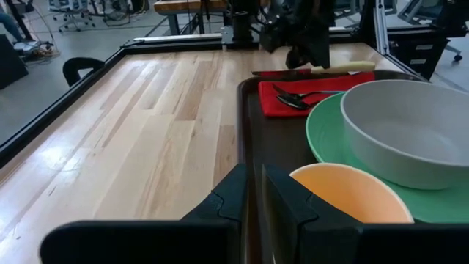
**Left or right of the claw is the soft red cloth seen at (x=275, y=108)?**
right

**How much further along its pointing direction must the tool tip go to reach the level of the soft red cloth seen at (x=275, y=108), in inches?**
12.3 inches

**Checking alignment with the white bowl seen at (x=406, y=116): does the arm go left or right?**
right

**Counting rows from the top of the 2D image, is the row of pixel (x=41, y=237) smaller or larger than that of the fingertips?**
larger

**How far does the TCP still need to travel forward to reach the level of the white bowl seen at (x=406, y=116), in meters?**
0.228 meters

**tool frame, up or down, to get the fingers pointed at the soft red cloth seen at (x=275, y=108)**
down

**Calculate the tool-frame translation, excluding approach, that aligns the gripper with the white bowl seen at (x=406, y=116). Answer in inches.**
right 9.1 inches / down 1.4 inches

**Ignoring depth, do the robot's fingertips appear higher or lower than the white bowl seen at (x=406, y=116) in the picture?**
lower

